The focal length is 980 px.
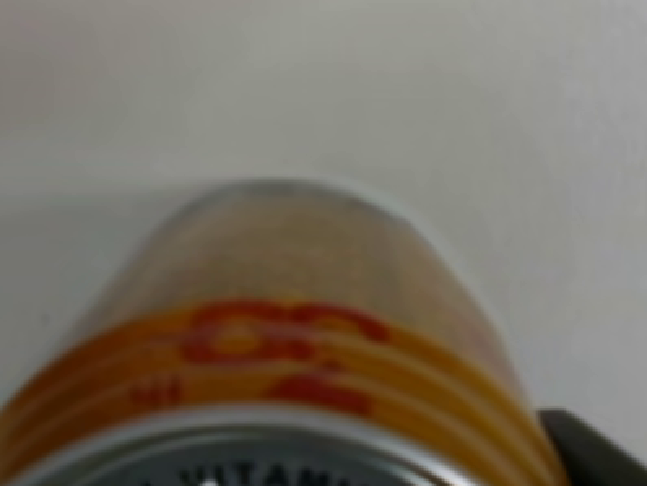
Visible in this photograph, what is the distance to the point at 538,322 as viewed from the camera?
0.17 metres

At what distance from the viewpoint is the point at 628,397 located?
0.569 feet

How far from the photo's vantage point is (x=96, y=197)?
0.17m

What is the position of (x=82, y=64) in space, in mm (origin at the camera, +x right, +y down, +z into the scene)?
(-42, -31, 168)

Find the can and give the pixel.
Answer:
(270,371)

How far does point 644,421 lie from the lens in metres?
0.17

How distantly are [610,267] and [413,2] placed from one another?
5.5 centimetres

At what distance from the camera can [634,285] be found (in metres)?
0.17

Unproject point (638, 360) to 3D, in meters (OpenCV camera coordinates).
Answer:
(0.053, 0.020, 0.172)

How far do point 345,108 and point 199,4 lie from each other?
0.099 ft

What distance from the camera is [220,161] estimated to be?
17.0 cm

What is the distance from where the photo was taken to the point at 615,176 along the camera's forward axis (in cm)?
16.6

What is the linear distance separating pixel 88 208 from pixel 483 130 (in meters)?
0.07

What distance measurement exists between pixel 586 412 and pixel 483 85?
59 mm

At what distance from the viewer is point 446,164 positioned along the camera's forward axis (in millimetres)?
168
